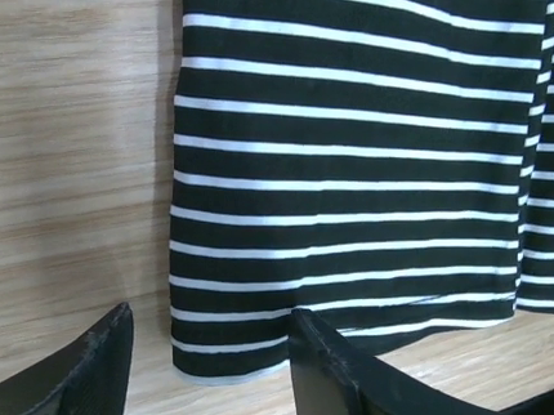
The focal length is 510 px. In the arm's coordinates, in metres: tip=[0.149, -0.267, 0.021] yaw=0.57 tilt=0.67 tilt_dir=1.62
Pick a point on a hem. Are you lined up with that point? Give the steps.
Hem: at (231, 364)
Going straight down, the gripper lands at: (214, 317)
Offset right in the image: about 0.003 m
Offset up in the image: about -0.014 m
Image right, in the arm's axes = (cos(yaw), sin(yaw)) = (cos(0.57), sin(0.57)) = (0.842, 0.540)
Image up, in the arm's axes = (-sin(yaw), cos(yaw)) = (-0.540, 0.842)
Move = offset right * image right + offset up * image up = 0.003 * (0.842, 0.540) + (-0.014) * (-0.540, 0.842) = (0.010, -0.010) m
Target = tip + move = (0.149, -0.267) + (0.010, -0.010) = (0.159, -0.277) m
Length of the move = sqrt(0.010^2 + (-0.010)^2) = 0.014 m
Lined up (within 0.02 m)? 0.014 < 0.02, so yes
